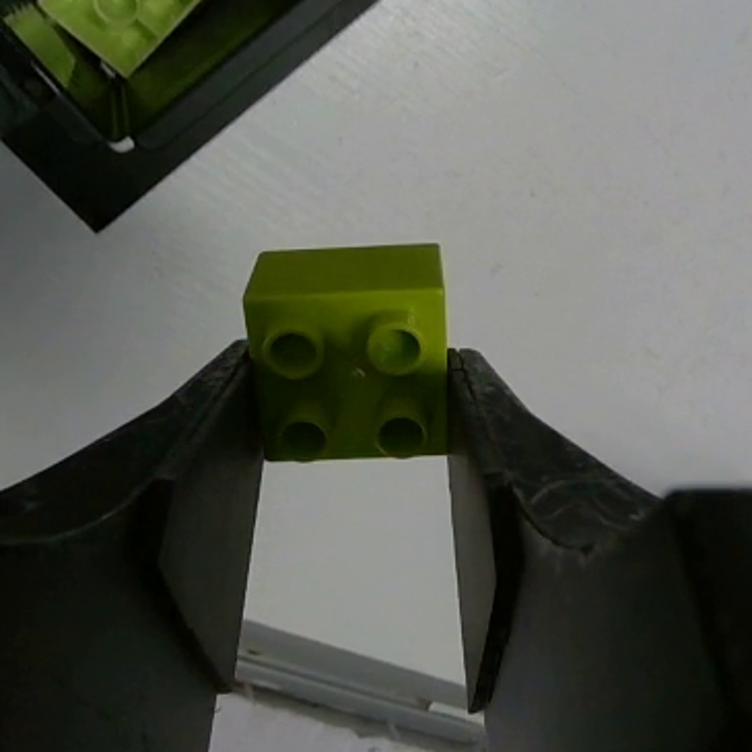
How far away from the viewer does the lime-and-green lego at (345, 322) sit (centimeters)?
Around 12.5 centimeters.
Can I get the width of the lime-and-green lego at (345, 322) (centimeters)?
Around 3.1 centimeters.
